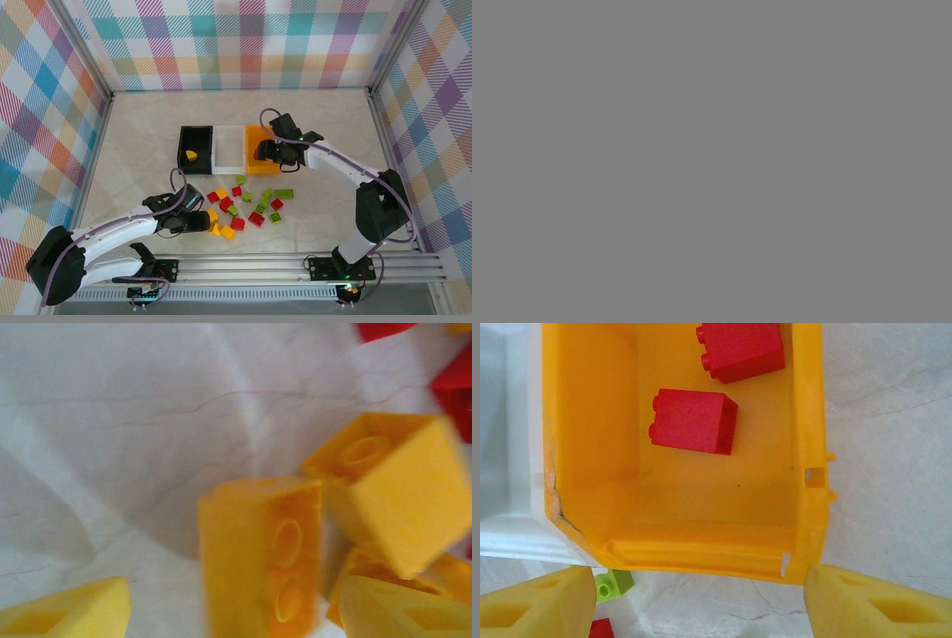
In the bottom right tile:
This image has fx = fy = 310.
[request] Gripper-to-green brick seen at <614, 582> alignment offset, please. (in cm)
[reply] Move 5.4 cm left and 8.7 cm down.
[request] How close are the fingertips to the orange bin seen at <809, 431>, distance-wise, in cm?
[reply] 6.3 cm.
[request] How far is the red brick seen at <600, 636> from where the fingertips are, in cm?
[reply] Something like 16.1 cm.
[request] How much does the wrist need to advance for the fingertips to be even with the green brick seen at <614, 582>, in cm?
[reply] 8.1 cm forward.
